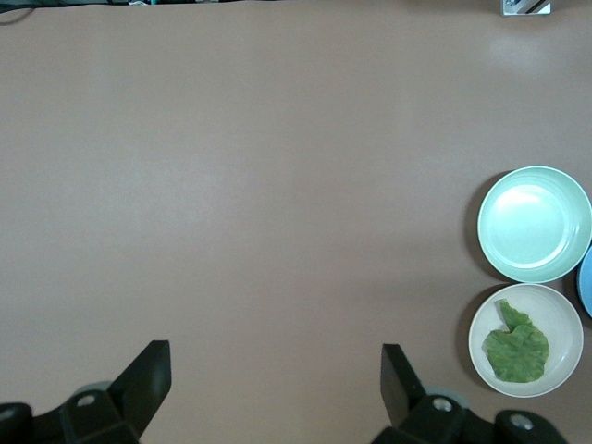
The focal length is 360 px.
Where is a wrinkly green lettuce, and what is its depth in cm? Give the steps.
Location: (519, 351)
Edges: (505, 380), (529, 318)
Size in the image = √((529 − 505)² + (380 − 318)²) = 66 px
Actual size ≈ 11.5 cm
Depth = focal length × actual size / size in the image = 360 × 11.5 / 66 = 62.7 cm
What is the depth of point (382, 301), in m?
0.621
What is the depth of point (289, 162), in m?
0.610
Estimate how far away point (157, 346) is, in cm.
14.4
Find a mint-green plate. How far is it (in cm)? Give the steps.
Location: (535, 215)
Edges: (534, 166), (534, 282)
Size in the image = 282 − 166 = 116 px
Actual size ≈ 19.6 cm
Depth = focal length × actual size / size in the image = 360 × 19.6 / 116 = 60.8 cm
